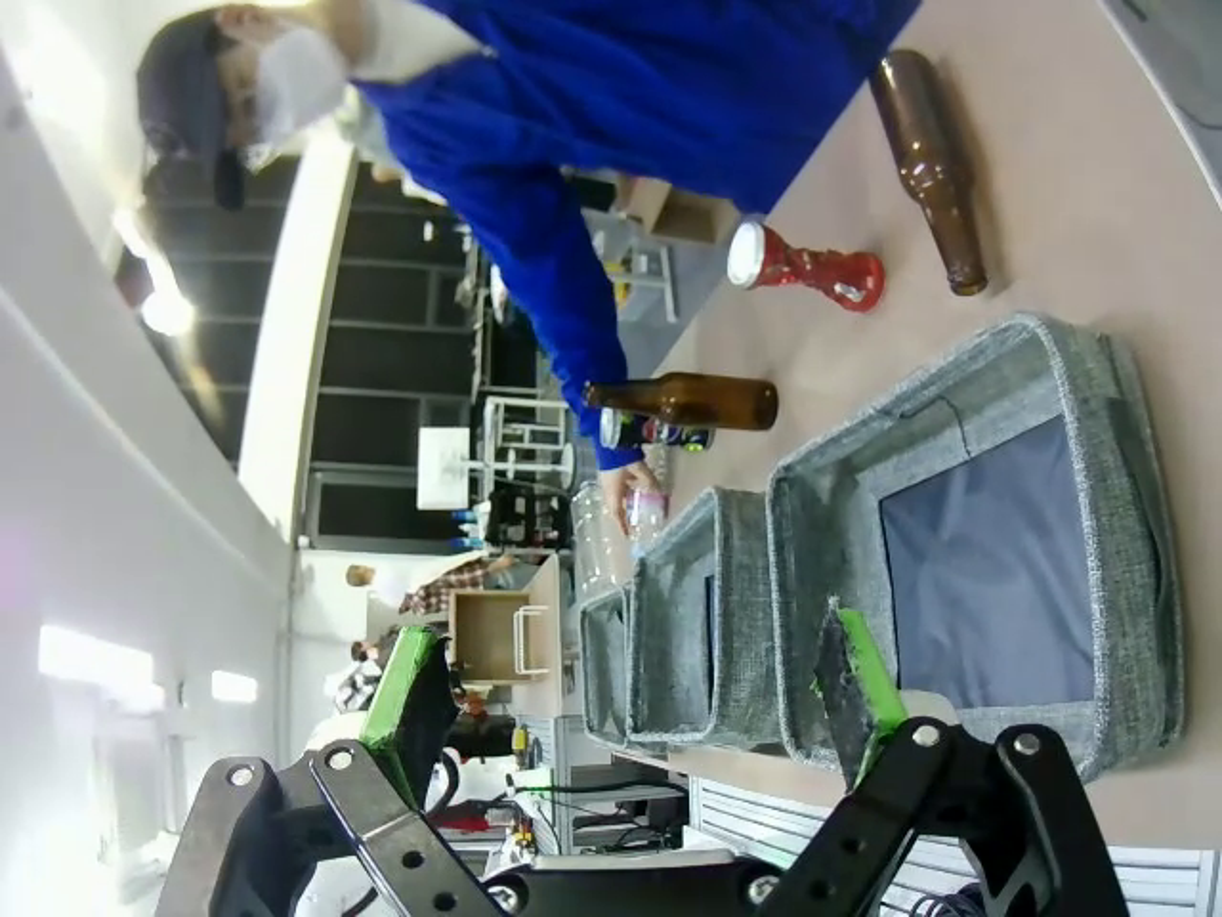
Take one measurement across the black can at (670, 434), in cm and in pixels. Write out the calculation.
True size ≈ 14.3 cm
Opposite edges: (599, 426), (711, 440)
Size in pixels = √((711 - 599)² + (440 - 426)²) = 113 px
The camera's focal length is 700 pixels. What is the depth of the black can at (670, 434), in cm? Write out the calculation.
Depth = focal length · true size / size in pixels = 700 · 14.3 / 113 = 88.6 cm
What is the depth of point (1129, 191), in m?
0.280
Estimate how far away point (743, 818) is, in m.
0.955
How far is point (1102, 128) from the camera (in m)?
0.290
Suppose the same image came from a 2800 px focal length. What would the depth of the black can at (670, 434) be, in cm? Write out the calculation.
Depth = focal length · true size / size in pixels = 2800 · 14.3 / 113 = 354.3 cm
